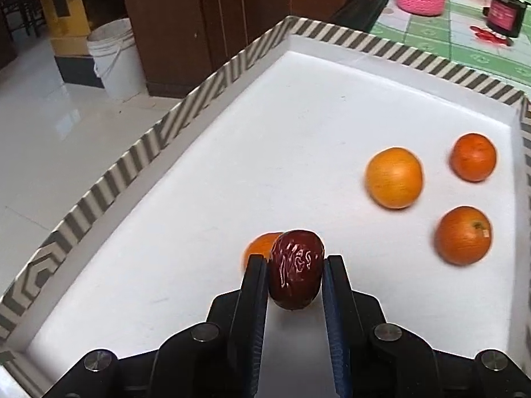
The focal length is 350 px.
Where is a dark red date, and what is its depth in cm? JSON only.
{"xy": [295, 267], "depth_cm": 11.4}
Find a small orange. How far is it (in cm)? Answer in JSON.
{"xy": [473, 159], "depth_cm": 20.6}
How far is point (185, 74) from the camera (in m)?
1.533
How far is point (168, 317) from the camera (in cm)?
15.2
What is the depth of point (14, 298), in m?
0.115
